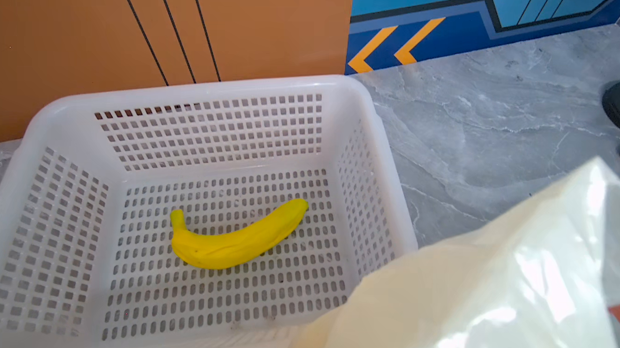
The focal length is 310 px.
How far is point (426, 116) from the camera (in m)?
0.475
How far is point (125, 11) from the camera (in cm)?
36.3
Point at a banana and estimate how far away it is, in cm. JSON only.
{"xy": [236, 240], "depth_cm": 33.0}
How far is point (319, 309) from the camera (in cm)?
33.4
